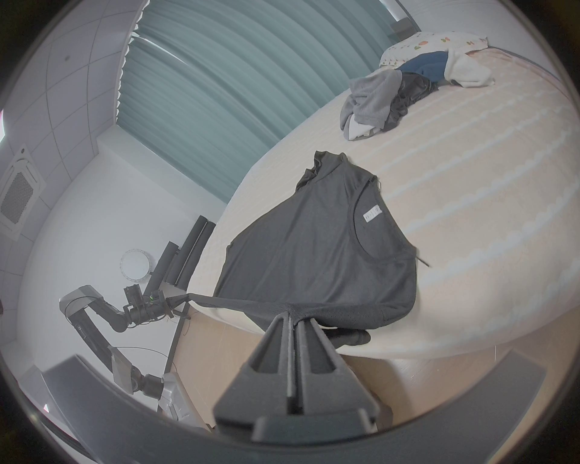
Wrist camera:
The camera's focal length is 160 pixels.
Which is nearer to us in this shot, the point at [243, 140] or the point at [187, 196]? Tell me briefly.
The point at [243, 140] sits closer.
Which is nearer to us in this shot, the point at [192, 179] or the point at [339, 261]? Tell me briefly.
The point at [339, 261] sits closer.
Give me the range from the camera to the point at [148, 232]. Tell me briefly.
Depth: 1.95 m.
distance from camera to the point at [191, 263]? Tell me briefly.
Approximately 2.16 m.
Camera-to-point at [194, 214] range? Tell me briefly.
Close to 2.43 m.
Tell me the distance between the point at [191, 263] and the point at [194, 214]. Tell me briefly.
It comes to 0.84 m.
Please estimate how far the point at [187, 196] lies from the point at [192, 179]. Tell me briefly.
Straight line: 0.33 m.
